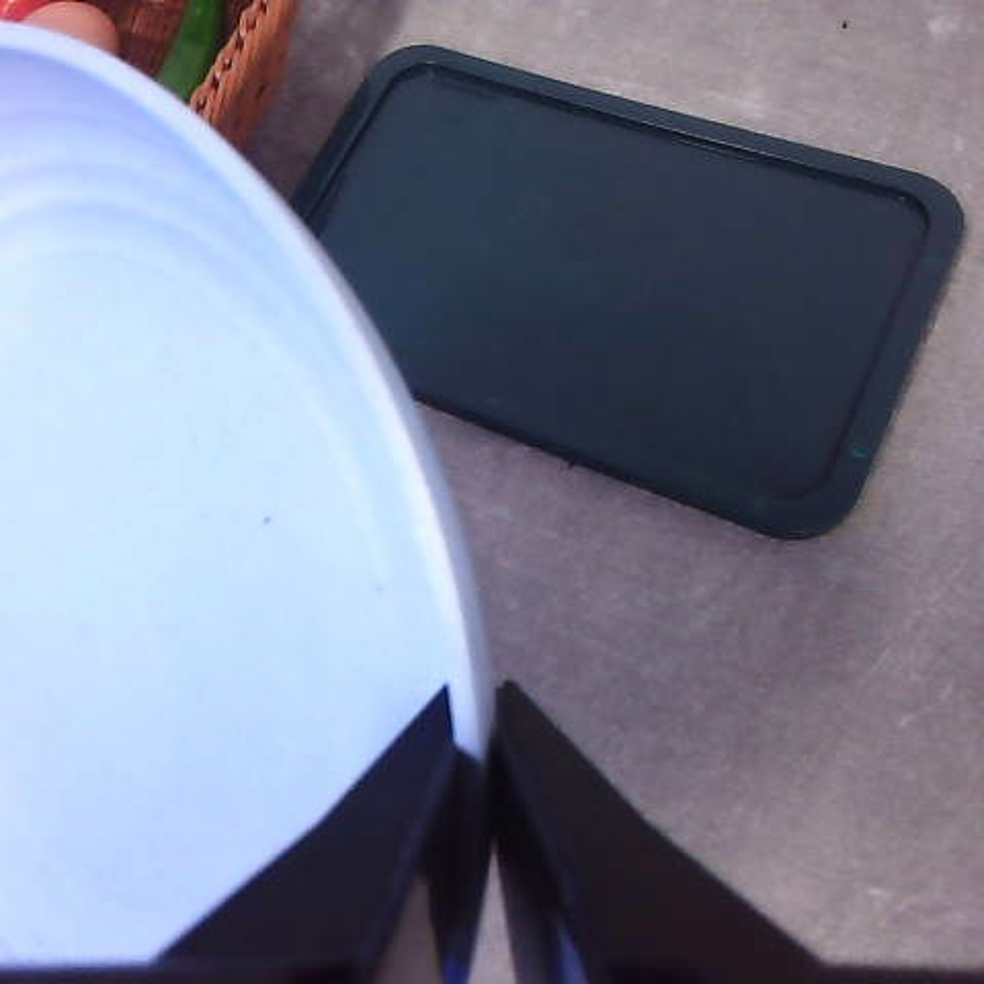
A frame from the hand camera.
<question>How far does the black rectangular tray extend at its longest?</question>
<answer>about 267 millimeters</answer>
<question>Estimate depth: the black rectangular tray.</question>
<answer>about 372 millimeters</answer>
